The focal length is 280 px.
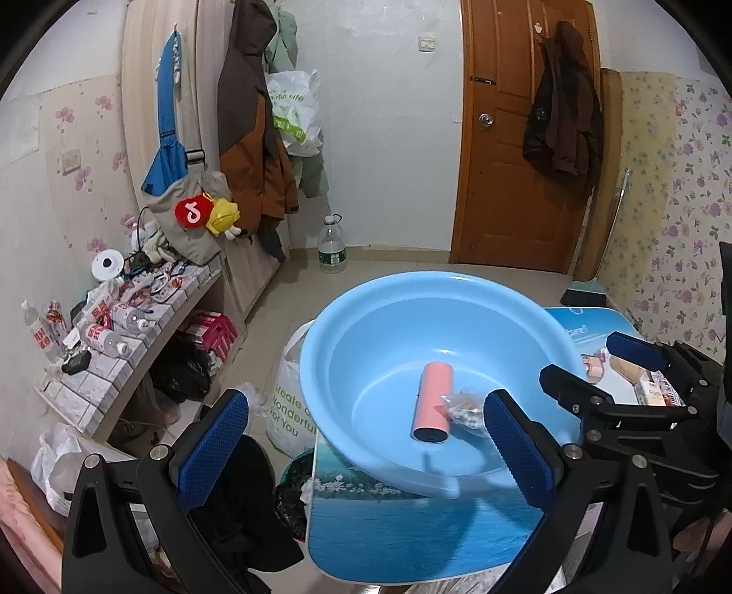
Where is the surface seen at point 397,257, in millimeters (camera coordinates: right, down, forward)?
(202, -319, 1709)

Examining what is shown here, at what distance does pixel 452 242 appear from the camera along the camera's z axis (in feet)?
5.306

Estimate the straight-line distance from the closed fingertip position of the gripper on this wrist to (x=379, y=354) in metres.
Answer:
0.190

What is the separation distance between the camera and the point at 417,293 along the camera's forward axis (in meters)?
0.327

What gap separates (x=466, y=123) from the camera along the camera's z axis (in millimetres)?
1171

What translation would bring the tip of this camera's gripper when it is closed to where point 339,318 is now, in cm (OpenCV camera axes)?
(-2.5, -2.6, 14.9)

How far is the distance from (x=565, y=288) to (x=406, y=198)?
3.827 ft

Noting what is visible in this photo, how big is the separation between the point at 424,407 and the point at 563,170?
1.474 meters

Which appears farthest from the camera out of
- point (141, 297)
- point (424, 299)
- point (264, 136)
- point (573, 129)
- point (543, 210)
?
point (543, 210)

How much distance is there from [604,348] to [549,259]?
1.600m

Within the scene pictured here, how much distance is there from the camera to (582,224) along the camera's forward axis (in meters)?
1.383

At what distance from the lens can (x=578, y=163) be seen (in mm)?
1004

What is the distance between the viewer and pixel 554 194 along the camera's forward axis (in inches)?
51.76

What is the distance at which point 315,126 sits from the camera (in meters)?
0.915

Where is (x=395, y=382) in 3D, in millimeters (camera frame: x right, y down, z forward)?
(35, 84, 315)

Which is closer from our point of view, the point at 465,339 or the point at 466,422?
the point at 466,422

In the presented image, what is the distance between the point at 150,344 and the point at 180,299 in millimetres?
181

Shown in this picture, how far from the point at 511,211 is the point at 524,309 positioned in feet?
4.815

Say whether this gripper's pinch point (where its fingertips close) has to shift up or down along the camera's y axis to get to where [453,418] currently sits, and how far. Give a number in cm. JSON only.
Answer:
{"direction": "down", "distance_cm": 6.3}

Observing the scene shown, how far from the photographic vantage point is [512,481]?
0.129 metres

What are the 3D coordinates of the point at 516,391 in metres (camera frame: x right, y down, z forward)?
(0.171, 0.093, 0.275)

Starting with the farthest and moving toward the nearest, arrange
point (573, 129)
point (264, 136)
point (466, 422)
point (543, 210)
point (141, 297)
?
point (543, 210)
point (573, 129)
point (264, 136)
point (141, 297)
point (466, 422)

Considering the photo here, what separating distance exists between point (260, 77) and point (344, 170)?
2.614ft

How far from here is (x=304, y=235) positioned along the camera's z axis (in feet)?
5.515

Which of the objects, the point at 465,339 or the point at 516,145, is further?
the point at 516,145

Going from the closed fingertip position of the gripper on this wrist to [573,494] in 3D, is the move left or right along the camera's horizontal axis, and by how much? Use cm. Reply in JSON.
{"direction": "right", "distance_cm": 5.4}

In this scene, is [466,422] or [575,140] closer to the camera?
[466,422]
